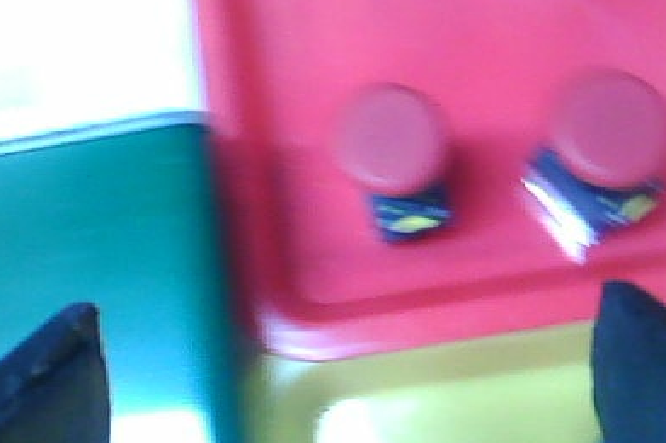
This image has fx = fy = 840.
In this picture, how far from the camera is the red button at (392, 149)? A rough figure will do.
27 cm or so.
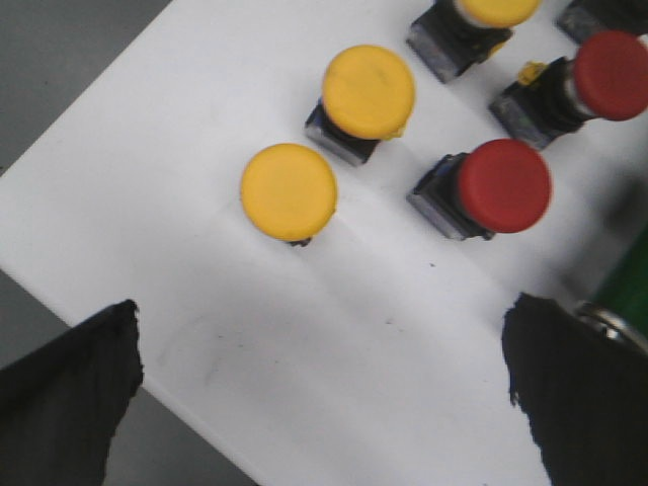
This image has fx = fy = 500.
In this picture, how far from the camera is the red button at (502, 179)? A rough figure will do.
20 cm or so.
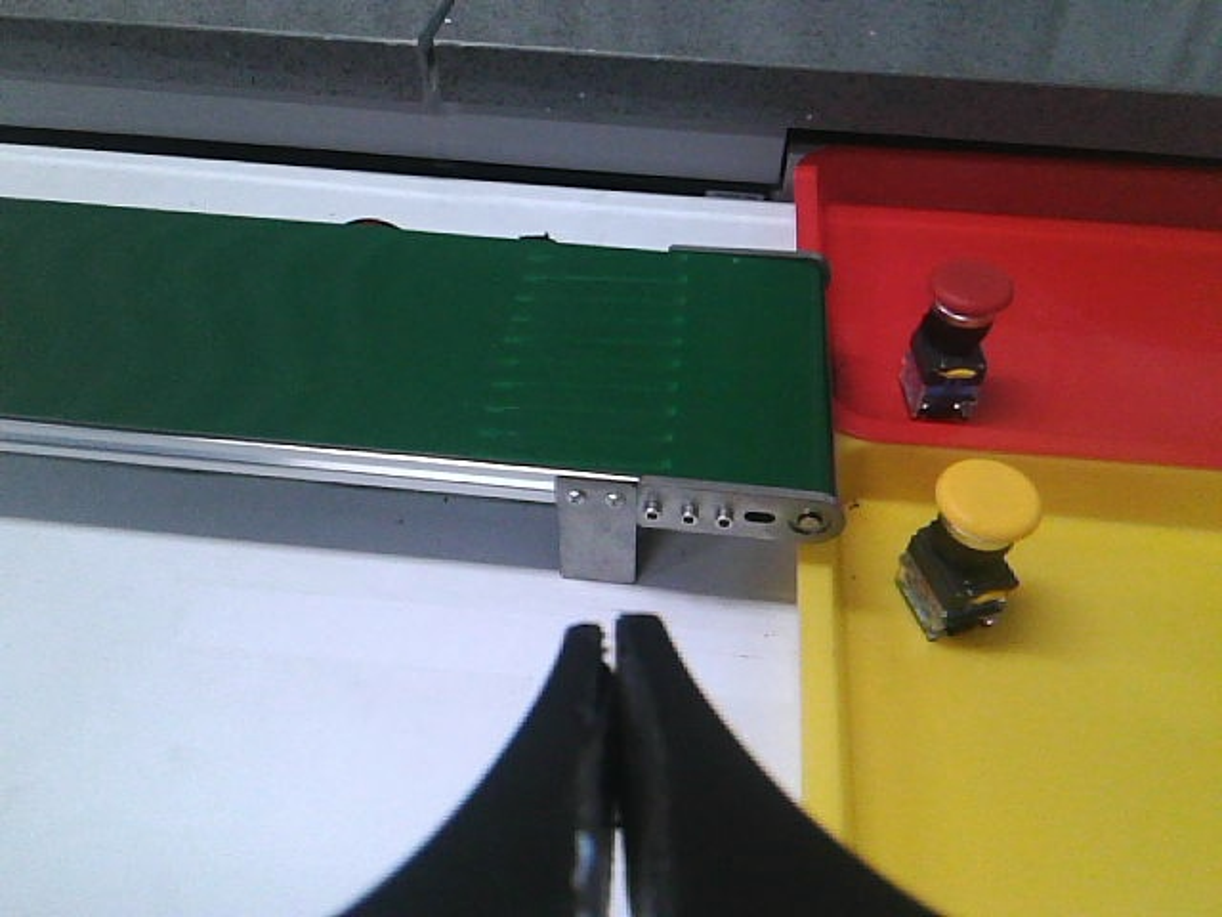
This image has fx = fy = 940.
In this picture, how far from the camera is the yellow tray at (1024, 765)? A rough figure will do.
36 cm or so.
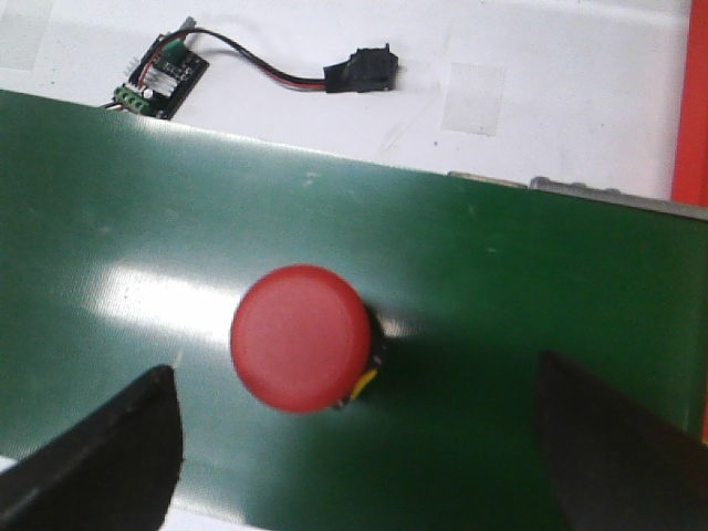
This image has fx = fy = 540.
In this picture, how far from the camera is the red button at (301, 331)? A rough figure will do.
13 cm or so.
